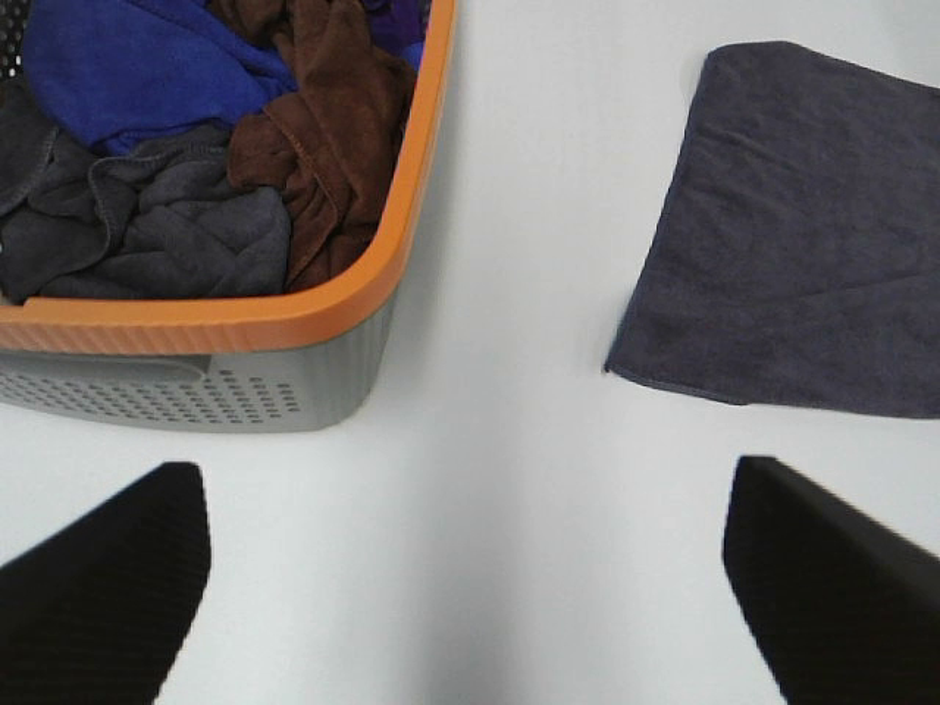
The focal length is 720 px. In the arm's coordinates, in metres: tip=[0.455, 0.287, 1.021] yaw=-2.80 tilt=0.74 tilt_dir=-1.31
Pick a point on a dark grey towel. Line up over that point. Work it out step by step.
Dark grey towel: at (787, 290)
Where the gripper would land: (414, 578)
Offset right in the image ≈ 0.244 m
Offset up in the image ≈ 0.185 m
Image right, in the arm's axes = (cos(yaw), sin(yaw)) = (cos(-2.80), sin(-2.80)) = (-0.942, -0.335)
Image up, in the arm's axes = (-sin(yaw), cos(yaw)) = (0.335, -0.942)
Move = offset right × image right + offset up × image up = 0.244 × (-0.942, -0.335) + 0.185 × (0.335, -0.942) = (-0.168, -0.256) m
New position = tip + move = (0.455, 0.287) + (-0.168, -0.256) = (0.287, 0.031) m
Distance to move = √((-0.168)² + (-0.256)²) = 0.306 m
Lined up before moving (within 0.02 m)? 0.306 ≥ 0.02, so no
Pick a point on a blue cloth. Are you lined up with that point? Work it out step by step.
Blue cloth: at (125, 72)
Where the gripper would land: (414, 578)
Offset right in the image ≈ -0.173 m
Offset up in the image ≈ 0.266 m
Image right, in the arm's axes = (cos(yaw), sin(yaw)) = (cos(-2.80), sin(-2.80)) = (-0.942, -0.335)
Image up, in the arm's axes = (-sin(yaw), cos(yaw)) = (0.335, -0.942)
Move = offset right × image right + offset up × image up = -0.173 × (-0.942, -0.335) + 0.266 × (0.335, -0.942) = (0.252, -0.193) m
New position = tip + move = (0.455, 0.287) + (0.252, -0.193) = (0.707, 0.094) m
Distance to move = √(0.252² + (-0.193)²) = 0.317 m
Lined up (within 0.02 m)? 0.317 ≥ 0.02, so no
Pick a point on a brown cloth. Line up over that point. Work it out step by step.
Brown cloth: at (325, 140)
Where the gripper would land: (414, 578)
Offset right in the image ≈ -0.058 m
Offset up in the image ≈ 0.225 m
Image right, in the arm's axes = (cos(yaw), sin(yaw)) = (cos(-2.80), sin(-2.80)) = (-0.942, -0.335)
Image up, in the arm's axes = (-sin(yaw), cos(yaw)) = (0.335, -0.942)
Move = offset right × image right + offset up × image up = -0.058 × (-0.942, -0.335) + 0.225 × (0.335, -0.942) = (0.130, -0.193) m
New position = tip + move = (0.455, 0.287) + (0.130, -0.193) = (0.585, 0.094) m
Distance to move = √(0.130² + (-0.193)²) = 0.233 m
Lined up before moving (within 0.02 m)? 0.233 ≥ 0.02, so no
